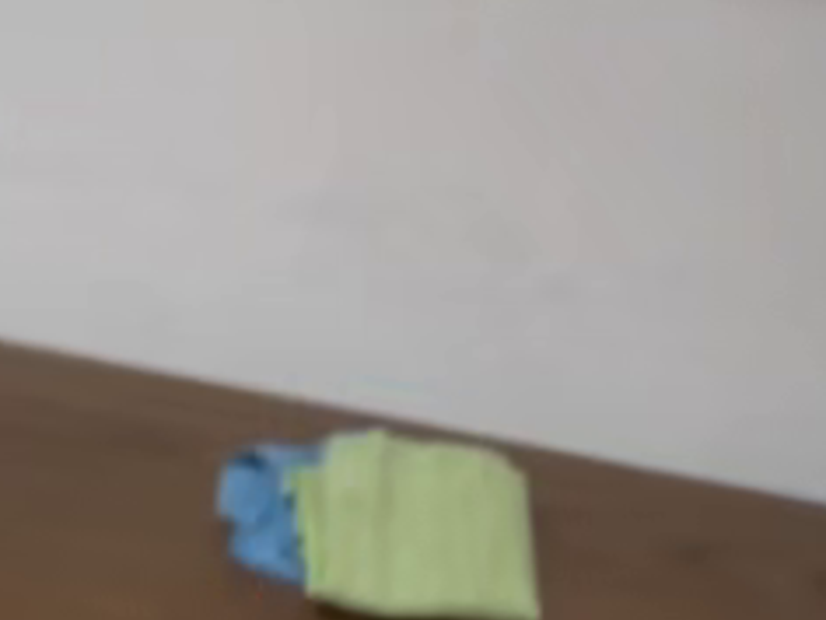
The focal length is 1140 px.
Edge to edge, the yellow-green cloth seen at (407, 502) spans 148 millimeters.
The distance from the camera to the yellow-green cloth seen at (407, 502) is 719 millimeters.
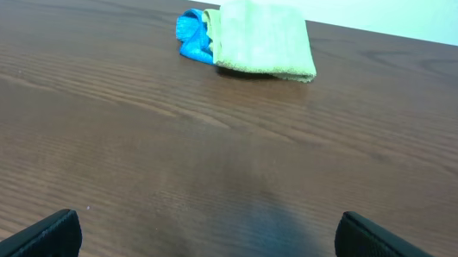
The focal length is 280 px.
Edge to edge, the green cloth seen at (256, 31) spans 144 millimeters.
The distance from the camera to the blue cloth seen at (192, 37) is 425 millimeters.
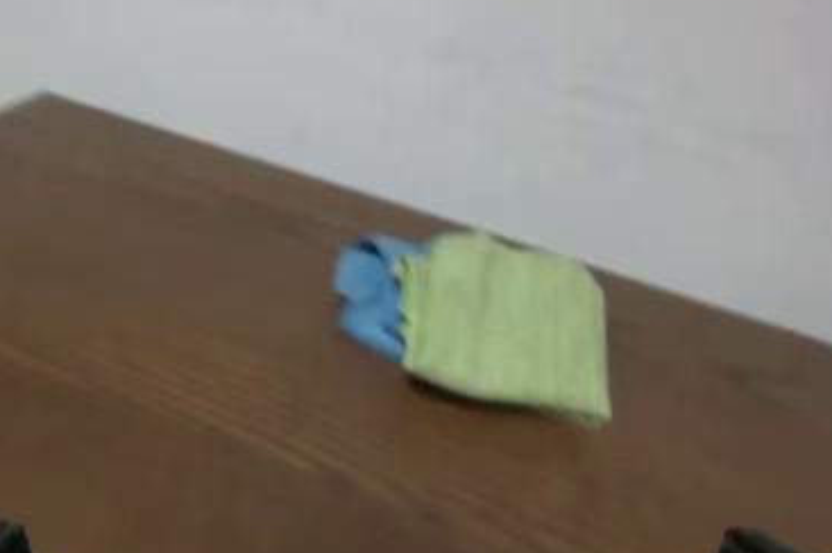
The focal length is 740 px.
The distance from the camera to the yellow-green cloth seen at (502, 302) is 514 millimeters.
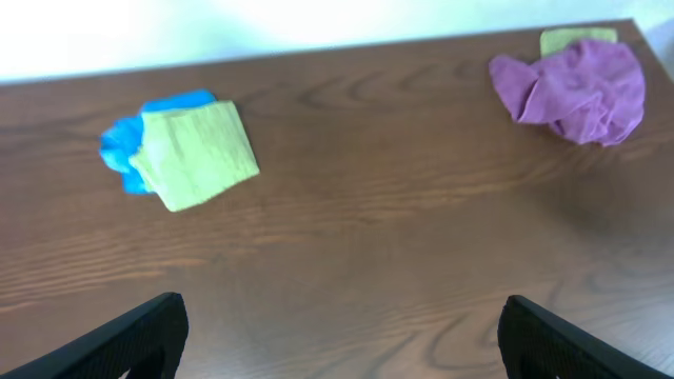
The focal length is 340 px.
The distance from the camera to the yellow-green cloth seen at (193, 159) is 496 millimeters.
